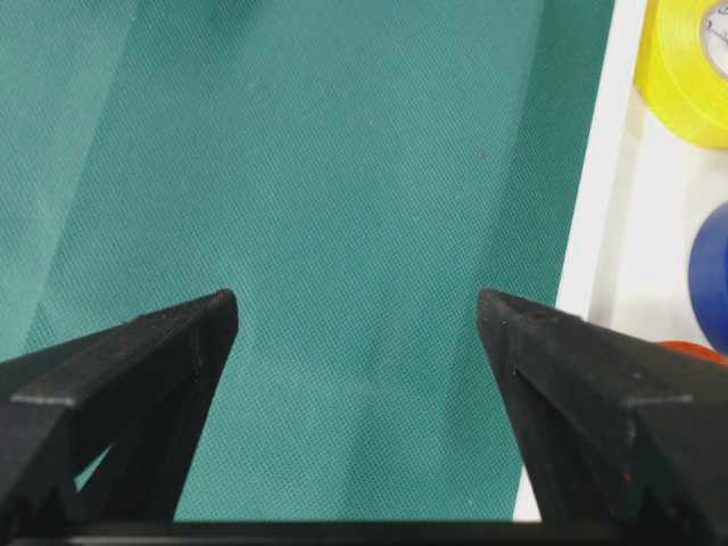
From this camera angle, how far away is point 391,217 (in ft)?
0.859

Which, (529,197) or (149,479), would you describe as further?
(529,197)

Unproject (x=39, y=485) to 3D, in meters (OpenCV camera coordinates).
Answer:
(-0.034, 0.022, 0.079)

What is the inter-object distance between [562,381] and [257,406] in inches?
5.87

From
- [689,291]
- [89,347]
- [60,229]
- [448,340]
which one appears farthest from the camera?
[689,291]

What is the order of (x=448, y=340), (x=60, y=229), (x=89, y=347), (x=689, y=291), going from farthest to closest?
(x=689, y=291) > (x=448, y=340) > (x=60, y=229) > (x=89, y=347)

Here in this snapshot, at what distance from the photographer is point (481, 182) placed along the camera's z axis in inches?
10.71

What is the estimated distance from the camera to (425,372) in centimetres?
25.6

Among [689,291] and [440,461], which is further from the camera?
[689,291]

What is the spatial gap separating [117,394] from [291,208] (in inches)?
6.33

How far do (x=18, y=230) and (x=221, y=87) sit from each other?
8.1 centimetres

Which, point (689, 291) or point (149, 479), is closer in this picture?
point (149, 479)

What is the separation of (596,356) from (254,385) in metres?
0.154

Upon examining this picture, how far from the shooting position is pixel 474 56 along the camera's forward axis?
27.9cm

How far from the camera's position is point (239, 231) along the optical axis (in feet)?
0.814

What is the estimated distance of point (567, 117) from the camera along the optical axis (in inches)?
11.19

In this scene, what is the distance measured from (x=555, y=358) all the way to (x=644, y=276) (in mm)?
187

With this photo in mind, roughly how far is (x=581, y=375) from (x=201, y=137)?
0.596ft

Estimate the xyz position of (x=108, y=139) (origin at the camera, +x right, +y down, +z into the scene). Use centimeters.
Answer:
(-8.2, -4.7, 24.2)

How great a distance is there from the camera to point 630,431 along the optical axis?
0.284ft

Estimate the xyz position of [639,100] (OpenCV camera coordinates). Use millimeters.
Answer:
(110, -72, 290)

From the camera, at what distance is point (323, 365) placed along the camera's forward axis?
0.248 metres

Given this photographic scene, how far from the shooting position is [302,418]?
244mm
